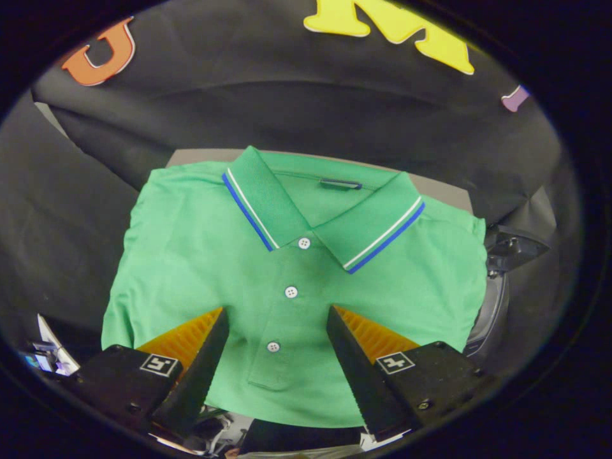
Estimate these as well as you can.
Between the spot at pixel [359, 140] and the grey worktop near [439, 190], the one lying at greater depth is the spot at pixel [359, 140].
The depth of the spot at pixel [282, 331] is thirteen centimetres.
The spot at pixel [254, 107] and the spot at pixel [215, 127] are sixteen centimetres apart.
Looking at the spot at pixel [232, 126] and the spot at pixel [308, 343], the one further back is the spot at pixel [232, 126].
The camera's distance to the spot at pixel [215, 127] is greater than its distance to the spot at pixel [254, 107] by seven centimetres.
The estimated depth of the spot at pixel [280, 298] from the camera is fifteen centimetres.
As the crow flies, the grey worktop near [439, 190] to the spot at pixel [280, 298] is twenty-three centimetres.
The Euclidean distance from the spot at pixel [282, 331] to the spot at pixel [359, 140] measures sixty-seven centimetres.
